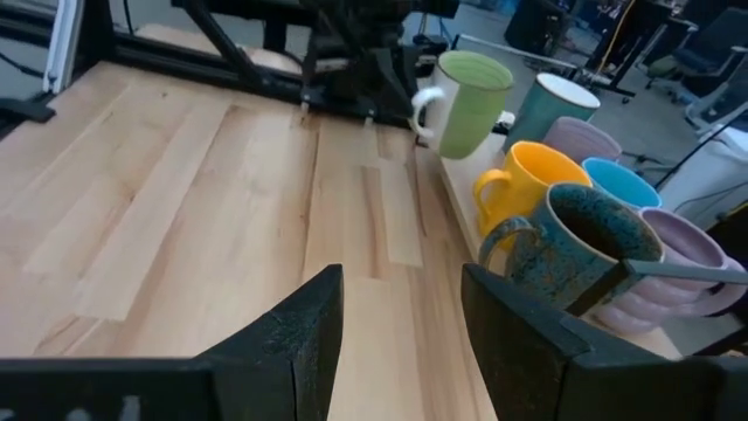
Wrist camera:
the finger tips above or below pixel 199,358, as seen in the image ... above
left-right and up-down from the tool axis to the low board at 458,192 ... 10 centimeters to the right, 9 centimeters down
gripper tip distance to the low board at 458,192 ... 40 centimeters
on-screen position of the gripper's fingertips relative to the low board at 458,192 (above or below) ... below
